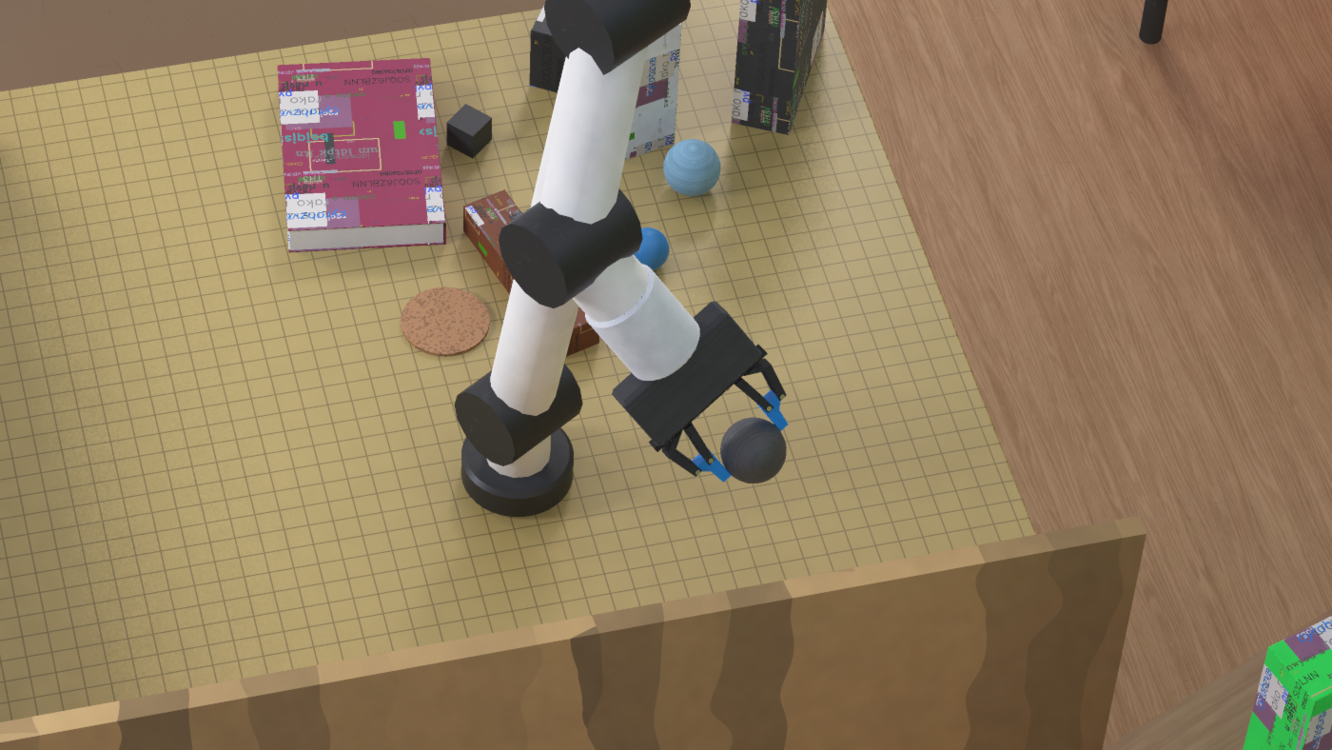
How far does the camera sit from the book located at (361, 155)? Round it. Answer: 4.2 meters.
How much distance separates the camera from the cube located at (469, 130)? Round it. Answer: 4.2 meters.
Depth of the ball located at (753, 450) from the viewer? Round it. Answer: 3.6 meters.
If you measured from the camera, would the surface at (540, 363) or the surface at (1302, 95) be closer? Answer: The surface at (540, 363).
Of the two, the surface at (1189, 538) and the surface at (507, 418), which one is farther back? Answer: The surface at (1189, 538).
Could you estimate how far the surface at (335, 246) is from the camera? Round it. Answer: 4.1 meters.
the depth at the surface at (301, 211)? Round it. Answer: 4.1 meters.
